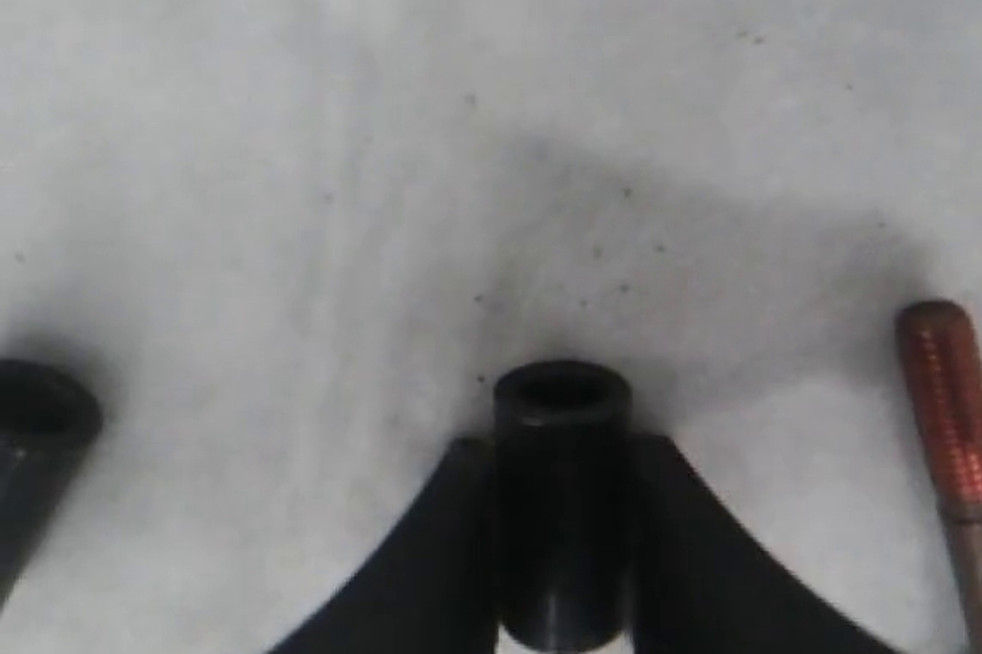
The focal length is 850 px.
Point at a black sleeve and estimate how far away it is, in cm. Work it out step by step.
Location: (563, 541)
Edge pixels: (556, 653), (564, 360)
Apparent size = √((564 - 556)² + (653 - 360)²) = 293 px
Actual size ≈ 3.7 cm
Distance from the camera = focal length · actual size / apparent size = 850 · 3.7 / 293 = 10.7 cm
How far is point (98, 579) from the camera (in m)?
0.125
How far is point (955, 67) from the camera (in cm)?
11.3
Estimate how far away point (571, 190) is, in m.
0.114
